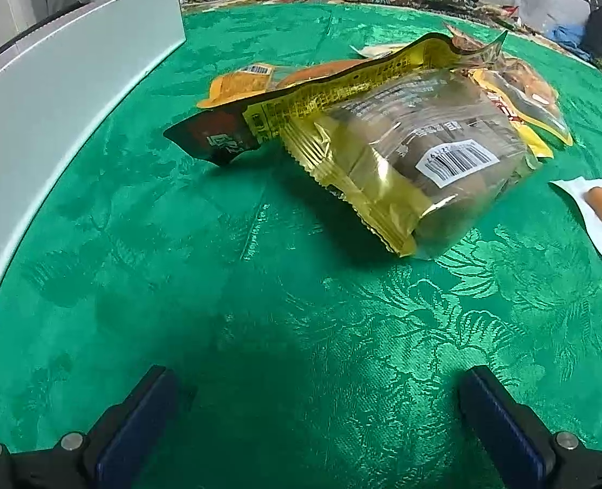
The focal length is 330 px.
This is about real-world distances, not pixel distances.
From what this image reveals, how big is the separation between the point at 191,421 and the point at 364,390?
0.063 metres

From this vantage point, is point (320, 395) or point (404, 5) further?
point (404, 5)

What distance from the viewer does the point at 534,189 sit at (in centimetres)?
16.9

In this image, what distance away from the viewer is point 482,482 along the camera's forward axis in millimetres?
81

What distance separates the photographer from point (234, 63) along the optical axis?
0.965ft

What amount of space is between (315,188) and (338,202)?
0.015 metres

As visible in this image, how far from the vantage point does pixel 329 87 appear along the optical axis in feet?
0.438

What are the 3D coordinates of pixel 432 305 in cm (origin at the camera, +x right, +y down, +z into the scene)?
(5.3, 2.4, 12.7)

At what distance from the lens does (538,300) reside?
0.123 meters

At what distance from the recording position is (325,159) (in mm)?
127

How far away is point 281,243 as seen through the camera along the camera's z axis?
150mm

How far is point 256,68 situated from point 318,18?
0.230m

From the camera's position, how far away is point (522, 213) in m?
0.157

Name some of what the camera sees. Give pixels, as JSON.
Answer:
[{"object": "white panel", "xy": [15, 145]}]

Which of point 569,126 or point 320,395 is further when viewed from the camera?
point 569,126

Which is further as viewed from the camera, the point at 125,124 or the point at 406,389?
the point at 125,124

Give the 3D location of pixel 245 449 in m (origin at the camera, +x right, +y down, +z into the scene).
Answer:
(-0.020, 0.069, 0.097)

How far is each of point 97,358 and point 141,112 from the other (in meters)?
0.211
